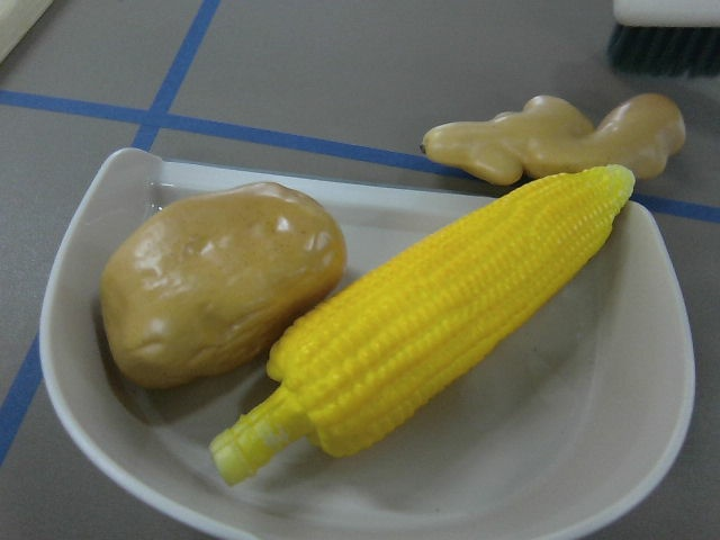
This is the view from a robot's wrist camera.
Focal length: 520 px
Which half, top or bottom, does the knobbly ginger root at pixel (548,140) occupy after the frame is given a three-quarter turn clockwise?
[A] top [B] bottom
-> [A] top
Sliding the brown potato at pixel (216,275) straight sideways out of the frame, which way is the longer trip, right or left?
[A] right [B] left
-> [A] right
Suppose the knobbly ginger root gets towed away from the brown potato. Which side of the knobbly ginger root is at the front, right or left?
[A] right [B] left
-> [A] right
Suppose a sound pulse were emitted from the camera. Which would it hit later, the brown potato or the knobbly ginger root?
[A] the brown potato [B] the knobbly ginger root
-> [B] the knobbly ginger root
